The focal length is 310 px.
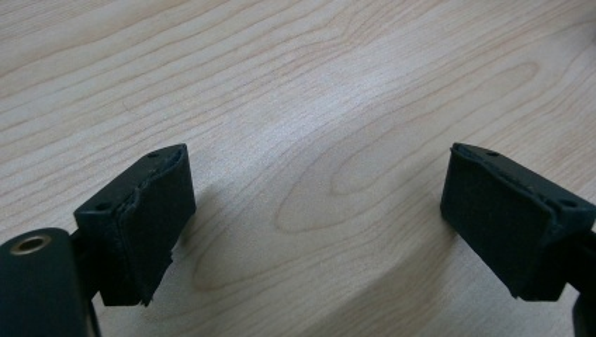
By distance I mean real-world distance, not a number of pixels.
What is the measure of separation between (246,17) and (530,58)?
124 millimetres

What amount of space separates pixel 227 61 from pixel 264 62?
0.051ft

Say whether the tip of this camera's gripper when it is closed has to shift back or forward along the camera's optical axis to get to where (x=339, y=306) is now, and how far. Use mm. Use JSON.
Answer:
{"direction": "back", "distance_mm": 23}

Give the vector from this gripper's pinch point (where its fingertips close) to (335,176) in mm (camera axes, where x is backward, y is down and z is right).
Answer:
(7, 1, 3)

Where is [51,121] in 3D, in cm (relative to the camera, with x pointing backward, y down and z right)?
(-11.2, -1.8, -9.1)

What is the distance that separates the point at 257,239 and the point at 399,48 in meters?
0.098

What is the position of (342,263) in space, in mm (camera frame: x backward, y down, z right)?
(-93, 29, 13)

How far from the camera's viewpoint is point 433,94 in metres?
0.120

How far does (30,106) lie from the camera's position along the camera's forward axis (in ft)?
0.376

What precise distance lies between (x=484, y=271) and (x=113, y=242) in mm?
101

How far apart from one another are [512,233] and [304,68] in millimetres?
91

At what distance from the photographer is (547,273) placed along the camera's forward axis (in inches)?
2.52

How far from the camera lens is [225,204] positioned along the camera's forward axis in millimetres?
100

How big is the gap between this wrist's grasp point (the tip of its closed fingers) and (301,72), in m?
0.043

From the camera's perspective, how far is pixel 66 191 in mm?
101

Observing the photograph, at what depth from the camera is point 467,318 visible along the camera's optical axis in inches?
3.45

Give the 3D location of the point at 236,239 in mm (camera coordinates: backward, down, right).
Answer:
(-96, 22, -19)

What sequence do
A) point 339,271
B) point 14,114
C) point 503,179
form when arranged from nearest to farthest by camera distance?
point 503,179 → point 339,271 → point 14,114

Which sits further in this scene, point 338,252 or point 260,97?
point 260,97

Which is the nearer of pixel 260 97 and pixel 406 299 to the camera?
pixel 406 299

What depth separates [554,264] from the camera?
6.3cm

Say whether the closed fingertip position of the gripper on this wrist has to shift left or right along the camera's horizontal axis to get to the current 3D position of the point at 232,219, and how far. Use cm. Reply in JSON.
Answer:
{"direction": "left", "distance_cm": 3.1}

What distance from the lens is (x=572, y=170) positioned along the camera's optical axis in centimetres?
10.7

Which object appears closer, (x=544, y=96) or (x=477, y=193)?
(x=477, y=193)

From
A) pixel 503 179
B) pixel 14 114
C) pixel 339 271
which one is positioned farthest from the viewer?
pixel 14 114

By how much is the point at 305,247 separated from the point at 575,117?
11.6 cm

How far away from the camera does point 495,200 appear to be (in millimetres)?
73
